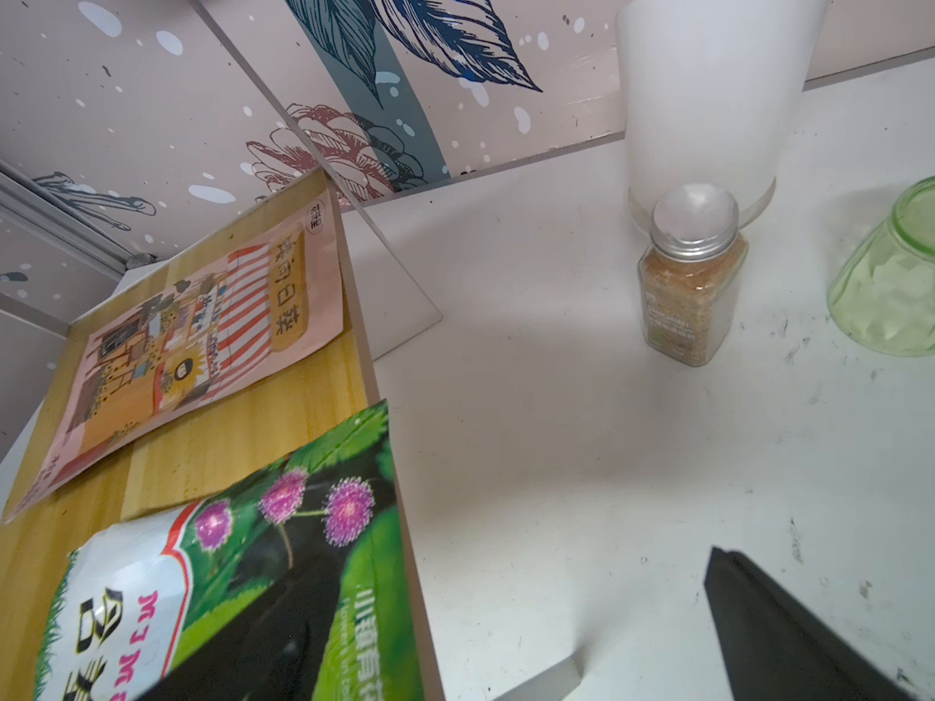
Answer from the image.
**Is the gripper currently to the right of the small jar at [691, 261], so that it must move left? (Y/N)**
N.

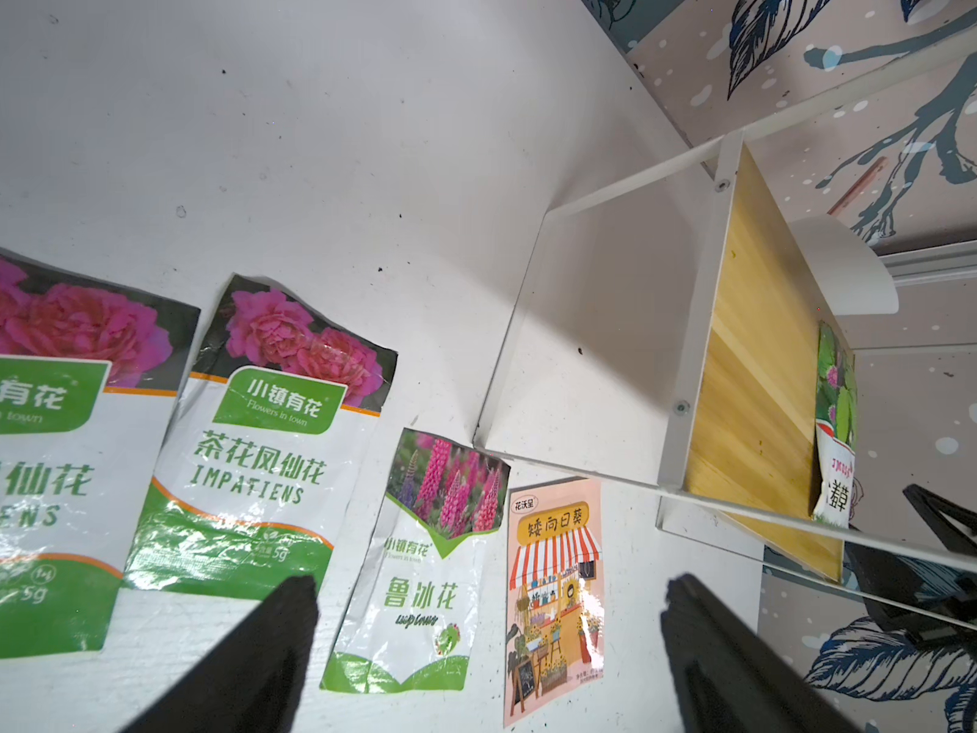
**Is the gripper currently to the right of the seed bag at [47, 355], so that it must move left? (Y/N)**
Y.

